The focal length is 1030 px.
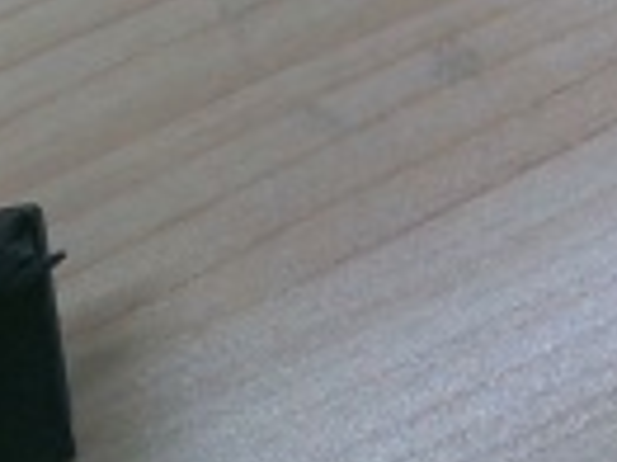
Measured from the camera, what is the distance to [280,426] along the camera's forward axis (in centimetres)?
10.0

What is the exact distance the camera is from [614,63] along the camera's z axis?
11.0 centimetres

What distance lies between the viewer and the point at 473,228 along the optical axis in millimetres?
105

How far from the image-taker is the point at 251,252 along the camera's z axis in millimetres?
108

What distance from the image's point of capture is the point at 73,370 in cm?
10.5

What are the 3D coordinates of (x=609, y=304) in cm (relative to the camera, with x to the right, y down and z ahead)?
(3.0, 0.7, 9.9)

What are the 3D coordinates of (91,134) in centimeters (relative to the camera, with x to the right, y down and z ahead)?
(-2.3, -1.1, 11.6)

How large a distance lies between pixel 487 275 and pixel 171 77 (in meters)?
0.042

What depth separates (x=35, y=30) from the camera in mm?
122

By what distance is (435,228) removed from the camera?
10.5 centimetres

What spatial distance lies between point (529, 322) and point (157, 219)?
1.58 inches

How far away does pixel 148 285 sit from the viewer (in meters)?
0.108

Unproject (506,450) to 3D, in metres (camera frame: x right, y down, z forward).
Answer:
(0.019, 0.021, 0.095)

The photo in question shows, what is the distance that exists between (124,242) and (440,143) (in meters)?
0.035

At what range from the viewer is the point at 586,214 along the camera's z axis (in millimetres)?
104
